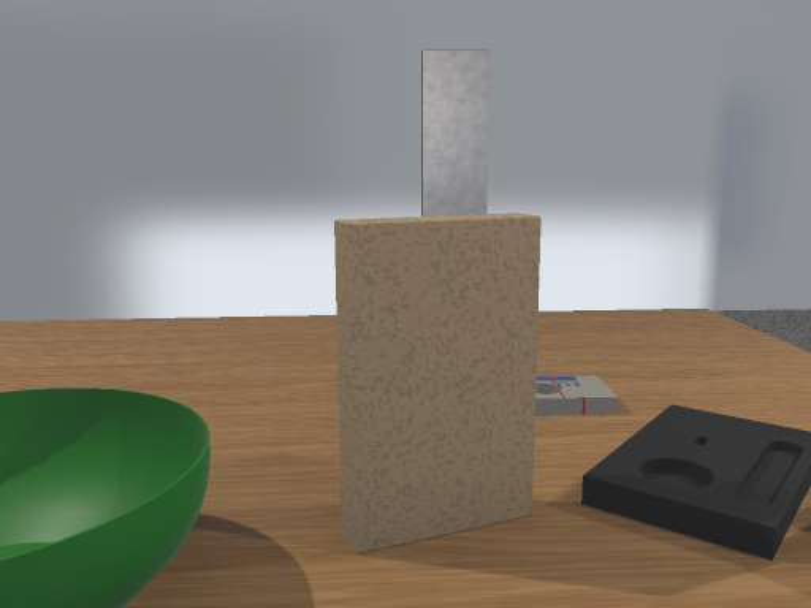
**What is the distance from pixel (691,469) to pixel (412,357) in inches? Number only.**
7.4

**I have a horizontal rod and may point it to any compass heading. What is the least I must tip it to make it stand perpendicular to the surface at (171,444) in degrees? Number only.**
16

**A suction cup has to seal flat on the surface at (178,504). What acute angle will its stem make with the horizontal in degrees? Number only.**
4

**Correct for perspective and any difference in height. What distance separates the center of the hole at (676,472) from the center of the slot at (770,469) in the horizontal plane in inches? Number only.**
2.1

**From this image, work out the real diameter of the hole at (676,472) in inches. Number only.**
1.5

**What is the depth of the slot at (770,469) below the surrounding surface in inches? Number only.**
0.2

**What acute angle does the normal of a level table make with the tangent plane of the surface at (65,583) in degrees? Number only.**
8

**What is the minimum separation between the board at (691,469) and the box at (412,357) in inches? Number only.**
1.3

